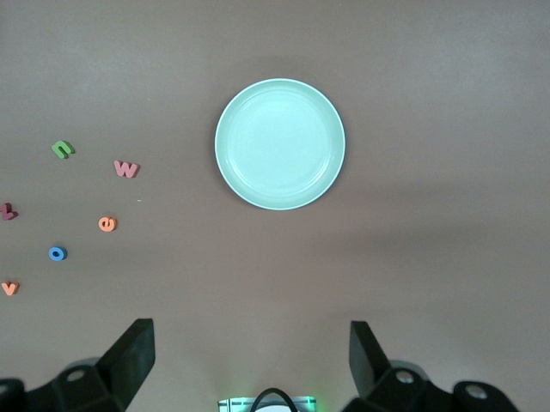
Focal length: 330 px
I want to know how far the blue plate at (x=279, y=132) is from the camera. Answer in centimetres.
approx. 52.0 centimetres
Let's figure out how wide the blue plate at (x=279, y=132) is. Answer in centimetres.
approx. 19.8 centimetres
